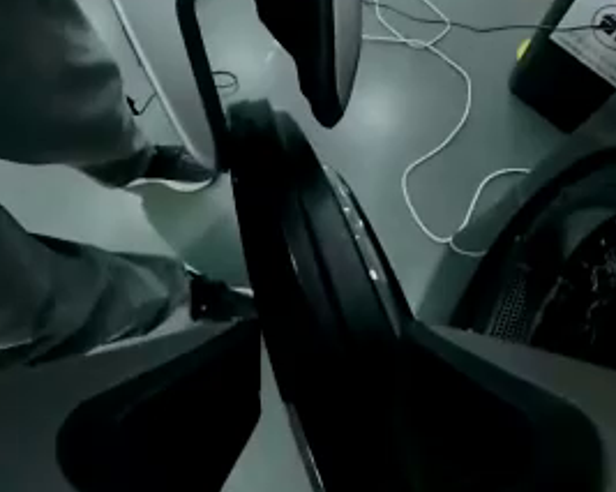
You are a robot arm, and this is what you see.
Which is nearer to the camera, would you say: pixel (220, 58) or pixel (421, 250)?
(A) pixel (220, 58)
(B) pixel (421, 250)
B
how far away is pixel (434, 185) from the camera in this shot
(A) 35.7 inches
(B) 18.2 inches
A
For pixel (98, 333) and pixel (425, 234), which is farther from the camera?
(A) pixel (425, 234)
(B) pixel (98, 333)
A
